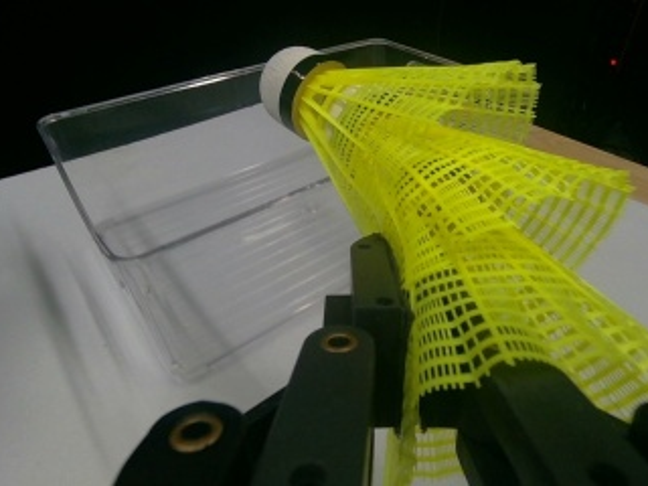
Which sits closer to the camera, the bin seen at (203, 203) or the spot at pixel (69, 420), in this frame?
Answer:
The spot at pixel (69, 420)
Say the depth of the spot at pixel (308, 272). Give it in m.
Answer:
0.262m
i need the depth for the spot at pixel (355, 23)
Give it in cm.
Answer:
103.3cm
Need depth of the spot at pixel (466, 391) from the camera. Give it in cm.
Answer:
6.6cm
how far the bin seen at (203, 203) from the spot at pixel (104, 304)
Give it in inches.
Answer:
4.0in
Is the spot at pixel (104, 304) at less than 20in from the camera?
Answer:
Yes
